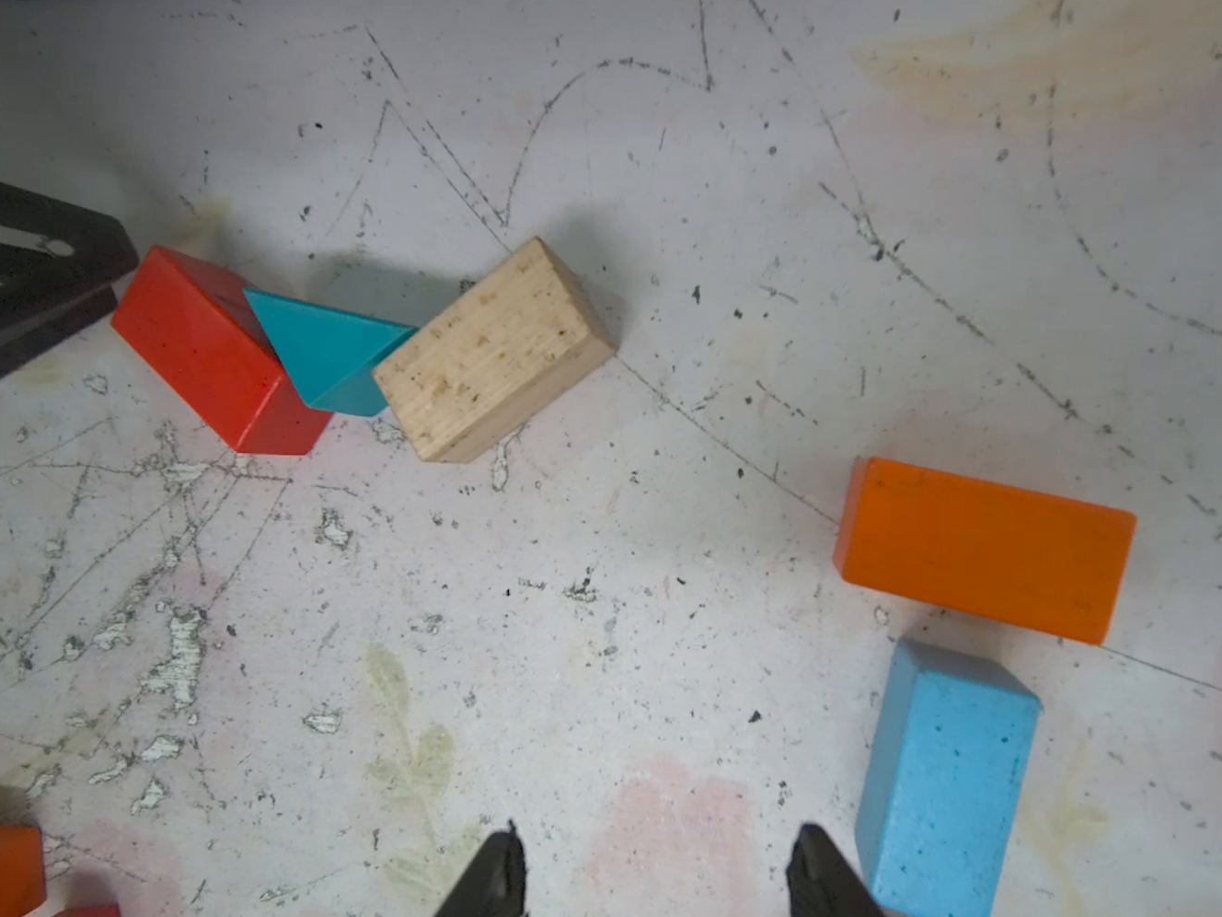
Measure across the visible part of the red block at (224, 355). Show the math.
Physical size: about 3.2 cm
Edge pixels: (182, 397), (258, 322)
Apparent size = sqrt((258 - 182)^2 + (397 - 322)^2) = 107 px
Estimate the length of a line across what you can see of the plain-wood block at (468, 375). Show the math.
Physical size: about 6.2 cm
Edge pixels: (401, 427), (581, 290)
Apparent size = sqrt((581 - 401)^2 + (427 - 290)^2) = 226 px
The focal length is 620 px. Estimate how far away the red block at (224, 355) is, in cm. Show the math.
Distance from the camera = focal length * physical size / apparent size = 620 * 3.2 / 107 = 18.5 cm
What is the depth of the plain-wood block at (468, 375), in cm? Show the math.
Distance from the camera = focal length * physical size / apparent size = 620 * 6.2 / 226 = 17.0 cm
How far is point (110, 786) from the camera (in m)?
0.239
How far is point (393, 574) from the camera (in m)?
0.210
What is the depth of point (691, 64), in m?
0.183
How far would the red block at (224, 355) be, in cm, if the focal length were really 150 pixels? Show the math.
Distance from the camera = focal length * physical size / apparent size = 150 * 3.2 / 107 = 4.5 cm
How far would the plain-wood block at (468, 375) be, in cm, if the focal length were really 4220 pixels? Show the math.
Distance from the camera = focal length * physical size / apparent size = 4220 * 6.2 / 226 = 115.8 cm
